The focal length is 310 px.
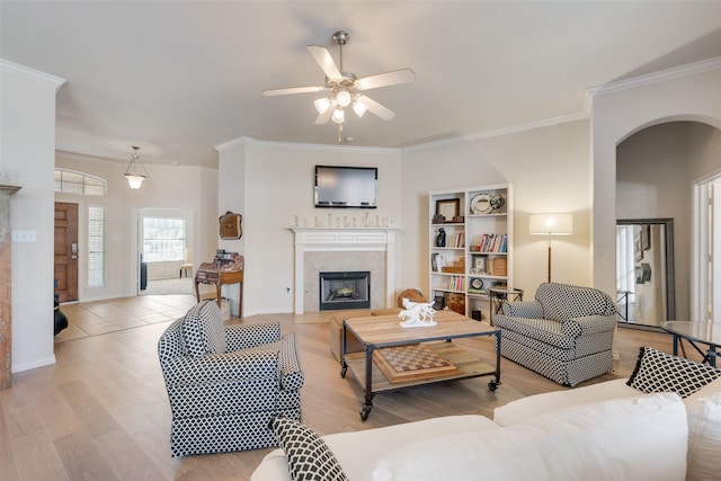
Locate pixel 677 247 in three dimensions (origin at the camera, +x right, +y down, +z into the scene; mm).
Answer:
(4219, 90, 4160)

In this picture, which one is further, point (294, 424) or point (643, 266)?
point (643, 266)

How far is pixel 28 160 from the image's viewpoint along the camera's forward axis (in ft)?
9.61

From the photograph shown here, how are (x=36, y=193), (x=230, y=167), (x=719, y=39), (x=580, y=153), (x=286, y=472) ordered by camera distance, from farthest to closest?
(x=230, y=167) > (x=580, y=153) > (x=36, y=193) > (x=719, y=39) > (x=286, y=472)

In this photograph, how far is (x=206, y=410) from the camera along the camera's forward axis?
5.93ft

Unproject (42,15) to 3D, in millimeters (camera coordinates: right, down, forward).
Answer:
(-2258, -1599, 2219)

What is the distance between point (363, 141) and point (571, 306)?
3634 mm

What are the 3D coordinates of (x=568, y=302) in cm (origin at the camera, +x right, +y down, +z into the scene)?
(212, 63, 320)

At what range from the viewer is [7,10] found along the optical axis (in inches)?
85.9

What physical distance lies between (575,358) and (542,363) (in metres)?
0.27

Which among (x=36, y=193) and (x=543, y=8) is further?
(x=36, y=193)

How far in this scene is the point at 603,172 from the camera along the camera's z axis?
10.7ft

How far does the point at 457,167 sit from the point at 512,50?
241cm

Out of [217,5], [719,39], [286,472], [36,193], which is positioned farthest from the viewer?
[36,193]

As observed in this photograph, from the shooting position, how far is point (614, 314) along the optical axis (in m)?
2.95

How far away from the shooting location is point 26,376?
9.15 ft

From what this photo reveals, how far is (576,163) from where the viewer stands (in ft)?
13.1

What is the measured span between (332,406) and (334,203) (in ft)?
11.5

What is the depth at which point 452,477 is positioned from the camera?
72 cm

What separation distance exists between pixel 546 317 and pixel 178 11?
4.27 metres

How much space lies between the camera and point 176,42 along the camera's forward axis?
252 centimetres

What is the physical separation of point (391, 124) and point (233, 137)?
250 cm

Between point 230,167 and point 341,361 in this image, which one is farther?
point 230,167
